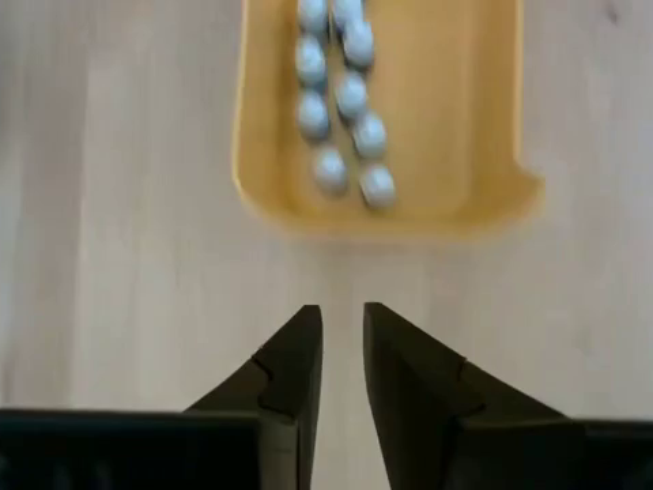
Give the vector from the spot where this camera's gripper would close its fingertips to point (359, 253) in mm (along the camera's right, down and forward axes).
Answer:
(20, -14, 177)

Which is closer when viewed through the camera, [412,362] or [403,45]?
[412,362]

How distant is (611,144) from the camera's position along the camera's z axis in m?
0.290

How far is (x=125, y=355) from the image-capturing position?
11.16 inches

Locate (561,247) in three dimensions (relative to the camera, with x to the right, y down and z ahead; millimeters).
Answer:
(144, 1, 285)

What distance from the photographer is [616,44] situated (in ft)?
0.972

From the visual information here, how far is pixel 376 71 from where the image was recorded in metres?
0.291

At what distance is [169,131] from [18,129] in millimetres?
114

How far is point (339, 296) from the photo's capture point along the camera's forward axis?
0.285 m

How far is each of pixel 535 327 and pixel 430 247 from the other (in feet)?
0.261

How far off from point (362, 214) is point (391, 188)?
0.023m

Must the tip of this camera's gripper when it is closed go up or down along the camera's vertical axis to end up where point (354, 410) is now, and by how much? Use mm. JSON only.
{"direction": "down", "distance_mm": 84}

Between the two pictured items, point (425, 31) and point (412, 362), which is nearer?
point (412, 362)

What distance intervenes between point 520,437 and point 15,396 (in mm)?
341

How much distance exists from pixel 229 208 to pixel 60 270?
126 mm

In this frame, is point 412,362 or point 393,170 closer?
point 412,362

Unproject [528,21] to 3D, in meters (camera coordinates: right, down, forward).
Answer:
(0.131, -0.146, 0.299)

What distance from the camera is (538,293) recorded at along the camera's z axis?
0.282 metres

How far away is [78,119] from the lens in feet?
0.979

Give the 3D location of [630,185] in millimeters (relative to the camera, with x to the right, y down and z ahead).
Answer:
(187, -37, 288)

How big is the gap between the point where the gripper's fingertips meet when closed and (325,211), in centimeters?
17.6

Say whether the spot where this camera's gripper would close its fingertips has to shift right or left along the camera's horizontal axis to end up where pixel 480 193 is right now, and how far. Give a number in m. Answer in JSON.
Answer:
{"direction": "right", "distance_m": 0.091}

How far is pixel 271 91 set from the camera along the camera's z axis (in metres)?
0.268

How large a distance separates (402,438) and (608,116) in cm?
29.2

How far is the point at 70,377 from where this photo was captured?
282 mm
